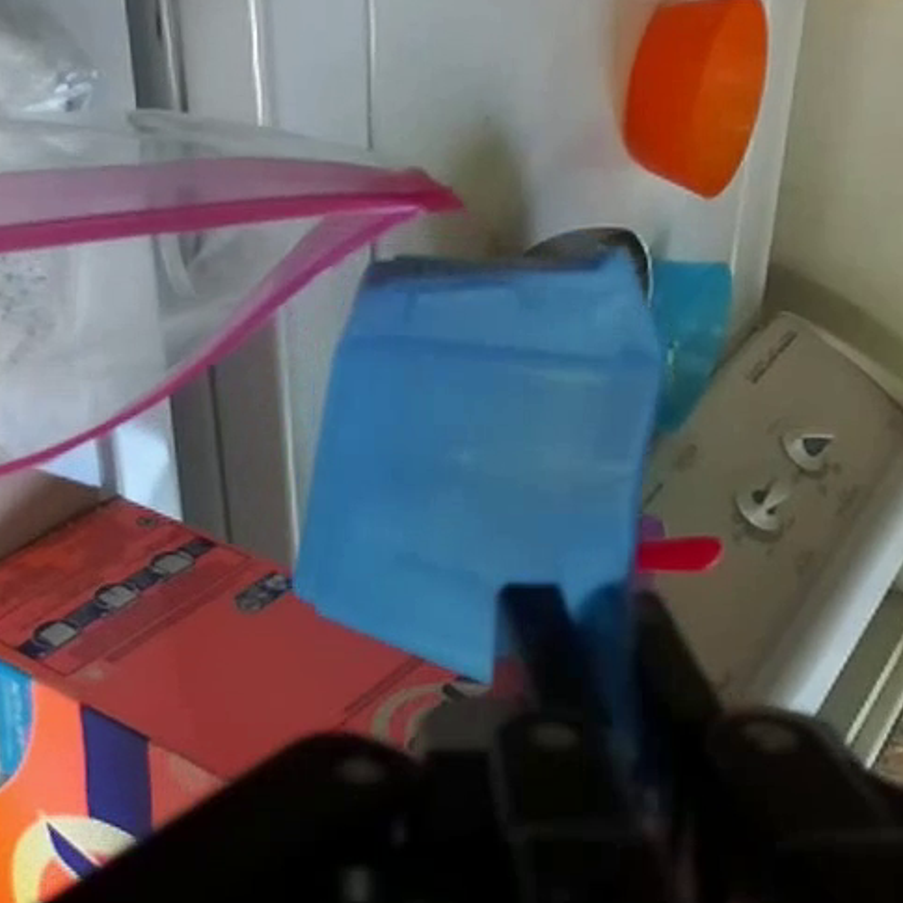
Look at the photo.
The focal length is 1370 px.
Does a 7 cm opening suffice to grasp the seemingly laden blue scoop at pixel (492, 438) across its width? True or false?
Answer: True.
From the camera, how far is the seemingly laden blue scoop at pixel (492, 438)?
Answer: 182 mm.
